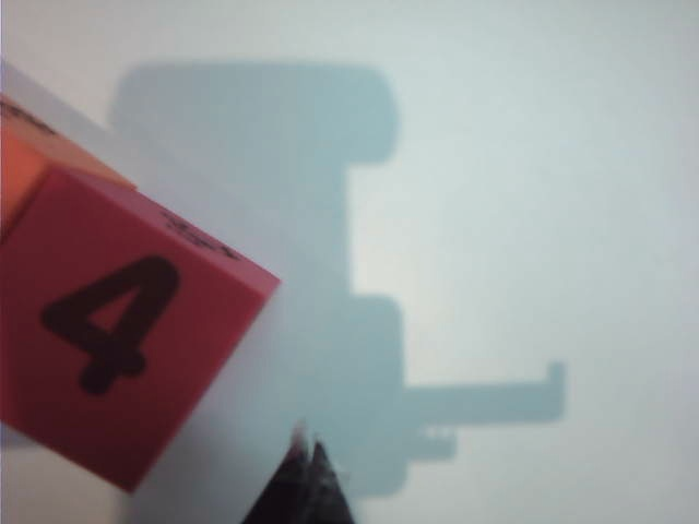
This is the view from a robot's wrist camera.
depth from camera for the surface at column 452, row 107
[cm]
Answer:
Around 15.5 centimeters.
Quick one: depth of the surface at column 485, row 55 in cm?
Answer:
The depth is 15.5 centimeters.
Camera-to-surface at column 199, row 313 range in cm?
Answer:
10.2 centimeters from the camera.
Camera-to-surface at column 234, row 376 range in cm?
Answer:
Roughly 15.4 centimeters from the viewpoint.
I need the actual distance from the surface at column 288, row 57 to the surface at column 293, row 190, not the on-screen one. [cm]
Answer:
Best guess: 4.0 centimeters.
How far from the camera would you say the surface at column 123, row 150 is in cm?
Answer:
I'd estimate 14.7 centimeters.
